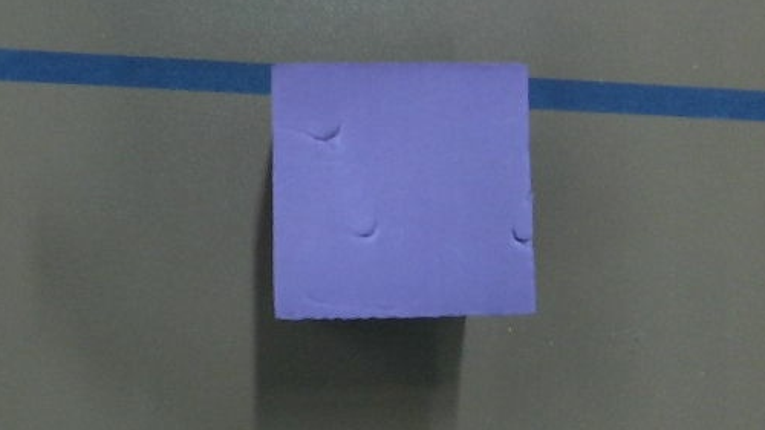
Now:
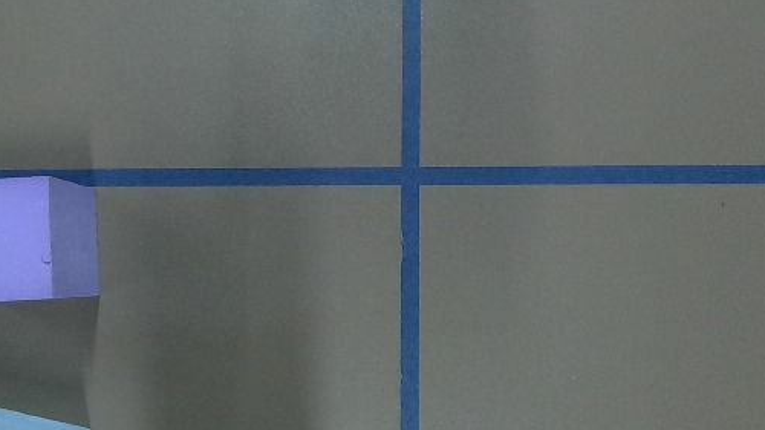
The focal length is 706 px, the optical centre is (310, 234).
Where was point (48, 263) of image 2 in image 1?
[525, 243]
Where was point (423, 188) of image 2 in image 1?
out of view
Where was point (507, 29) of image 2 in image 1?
out of view
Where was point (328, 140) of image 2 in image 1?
out of view
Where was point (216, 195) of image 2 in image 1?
[674, 131]
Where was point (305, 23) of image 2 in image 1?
out of view
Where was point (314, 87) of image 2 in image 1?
out of view
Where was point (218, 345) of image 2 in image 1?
[671, 390]
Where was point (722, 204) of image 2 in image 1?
out of view
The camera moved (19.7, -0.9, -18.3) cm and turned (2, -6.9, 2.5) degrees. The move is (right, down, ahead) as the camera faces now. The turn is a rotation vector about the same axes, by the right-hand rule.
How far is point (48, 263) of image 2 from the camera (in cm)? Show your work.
In image 1: (525, 243)
Lens distortion: small
Corrected for the turn = (525, 243) rotated by (-2, 6.9, -2.5) degrees = (623, 257)
Shift in x = 623 - 48 = 575 px
Pixels from centre = 623 - 310 = 313 px
Depth = (focal length * move right - pixels from centre * move ahead) / shift = (706 * 19.7 - 313 * (-18.3)) / 575 = (13908.2 - (-5727.9)) / 575 = 19636.1 / 575 = 34.1 cm
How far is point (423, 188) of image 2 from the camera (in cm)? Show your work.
In image 1: out of view, so can't triangulate
Estimated depth: about 39.1 cm
